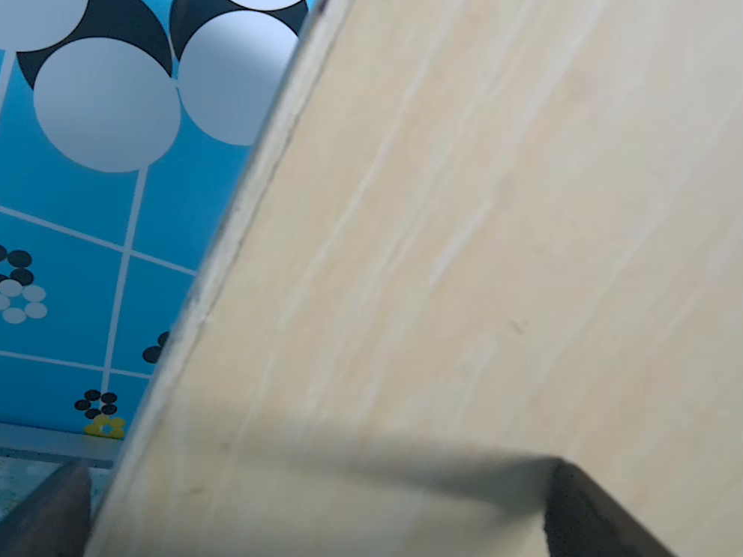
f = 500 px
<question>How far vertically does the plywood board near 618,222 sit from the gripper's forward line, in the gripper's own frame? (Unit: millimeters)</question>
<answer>up 51 millimeters</answer>
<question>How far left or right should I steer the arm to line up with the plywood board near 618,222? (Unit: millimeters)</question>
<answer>right 47 millimeters</answer>
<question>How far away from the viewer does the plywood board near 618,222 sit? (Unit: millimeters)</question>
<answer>approximately 77 millimeters</answer>
